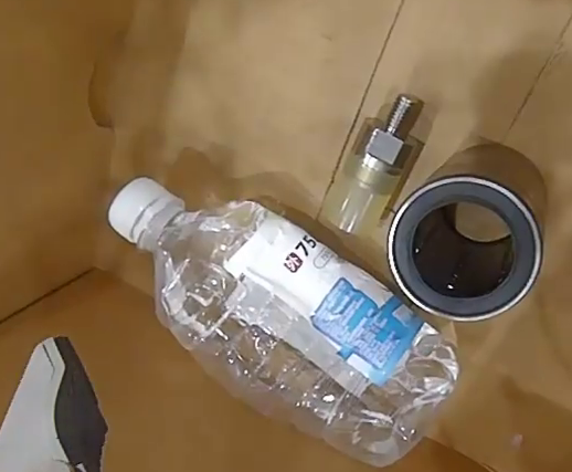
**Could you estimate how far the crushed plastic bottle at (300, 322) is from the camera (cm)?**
Maybe 24.5 cm.

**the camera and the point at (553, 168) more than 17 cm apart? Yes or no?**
Yes.

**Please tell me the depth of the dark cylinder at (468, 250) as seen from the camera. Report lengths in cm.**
20.8 cm or so.

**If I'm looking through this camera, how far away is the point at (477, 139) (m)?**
It's roughly 0.229 m from the lens.

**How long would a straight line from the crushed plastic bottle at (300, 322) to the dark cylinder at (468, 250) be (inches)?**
Best guess: 3.3 in.

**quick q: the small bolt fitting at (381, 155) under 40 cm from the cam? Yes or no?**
Yes.

